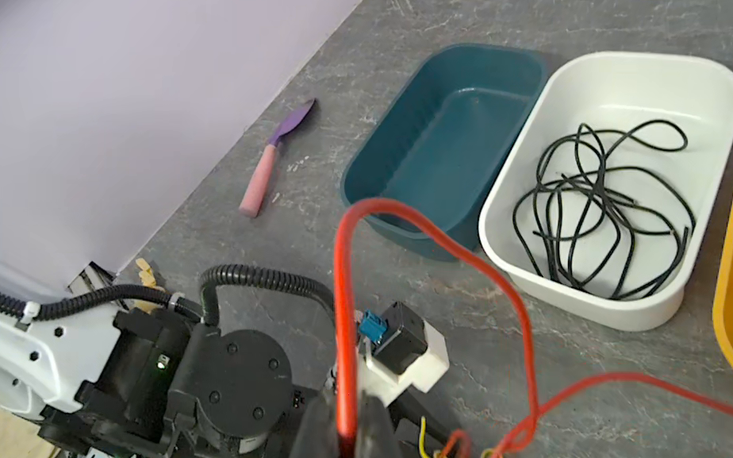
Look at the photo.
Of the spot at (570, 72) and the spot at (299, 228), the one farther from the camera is the spot at (299, 228).
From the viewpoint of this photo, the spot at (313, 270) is 63.6 cm away.
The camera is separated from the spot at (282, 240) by 68.5 cm.
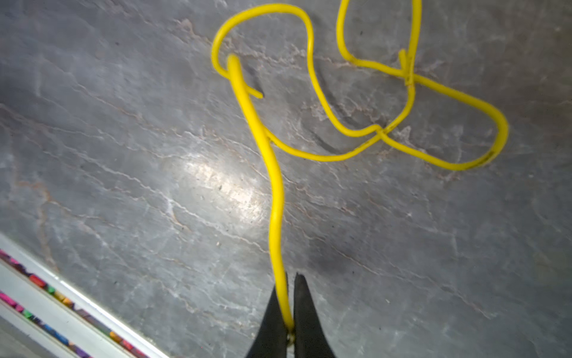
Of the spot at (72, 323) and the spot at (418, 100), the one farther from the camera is the spot at (72, 323).
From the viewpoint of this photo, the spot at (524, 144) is 10.0 cm away.
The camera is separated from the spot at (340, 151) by 10.8 cm.
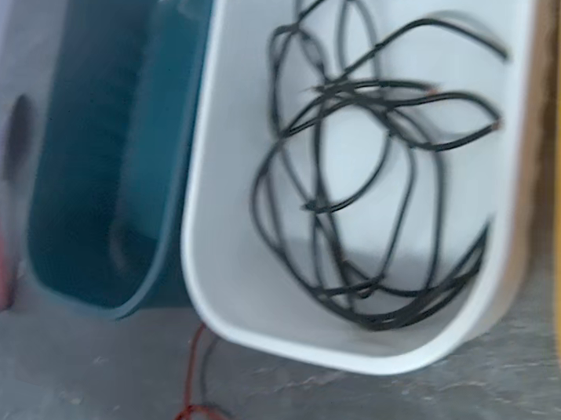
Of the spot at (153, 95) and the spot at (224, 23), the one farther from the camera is the spot at (153, 95).
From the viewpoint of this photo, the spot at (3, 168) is 59.7 cm away.
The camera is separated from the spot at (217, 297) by 25.7 cm.
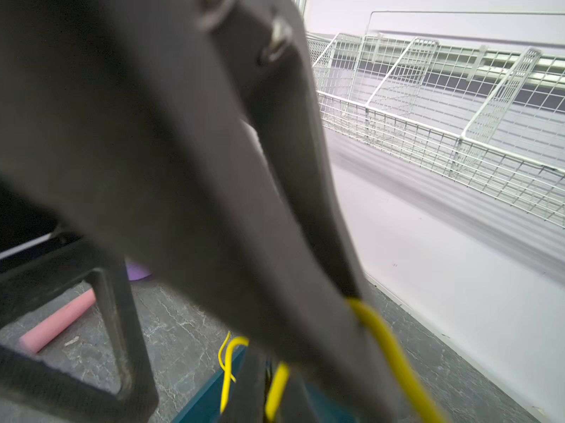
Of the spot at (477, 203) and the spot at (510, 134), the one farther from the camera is the spot at (477, 203).
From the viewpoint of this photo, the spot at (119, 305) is 10.1 cm away.
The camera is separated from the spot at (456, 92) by 36.5 cm.
